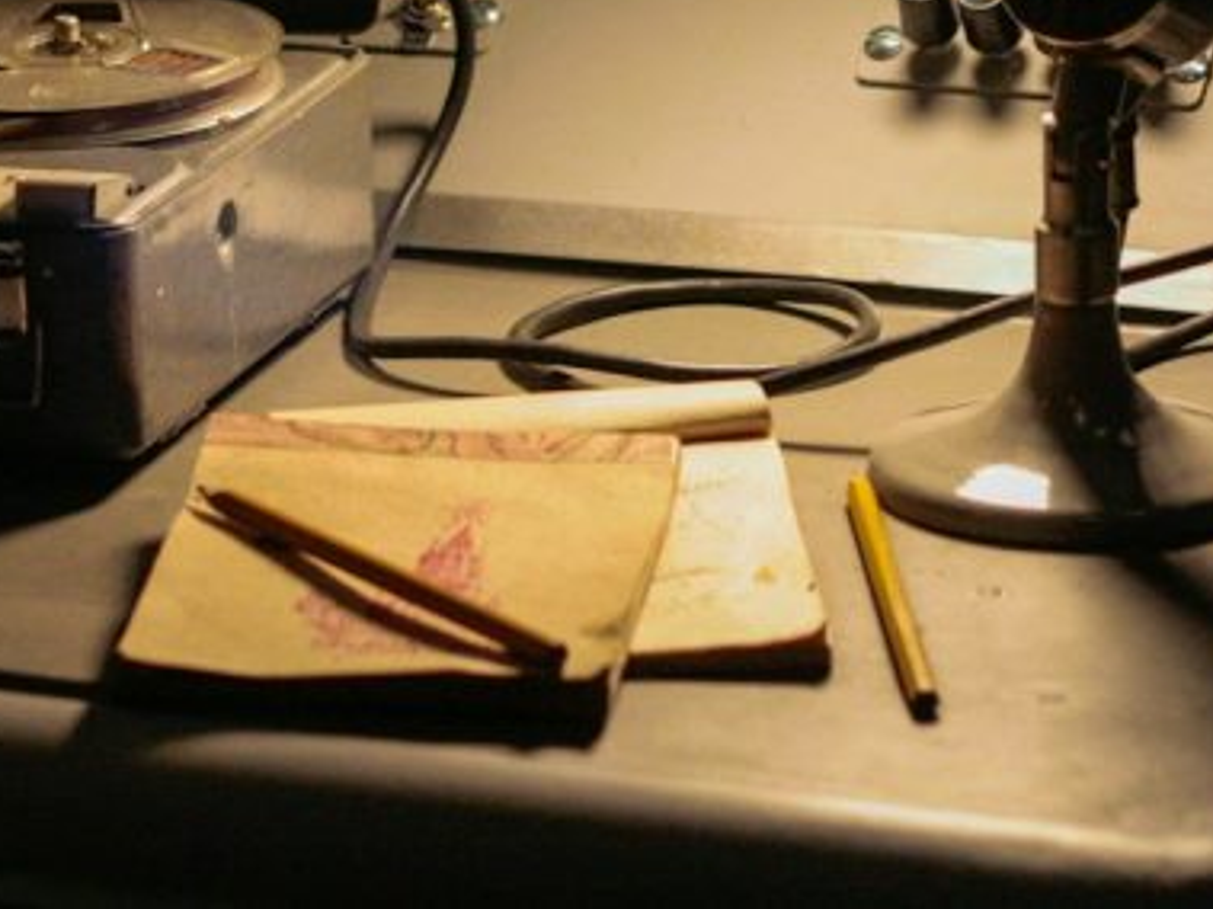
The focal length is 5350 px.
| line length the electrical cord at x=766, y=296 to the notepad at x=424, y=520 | 0.3 metres |
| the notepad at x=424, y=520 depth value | 1.6 metres |
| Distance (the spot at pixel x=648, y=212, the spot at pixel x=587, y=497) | 0.3 metres |
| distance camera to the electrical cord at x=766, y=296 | 1.9 metres |
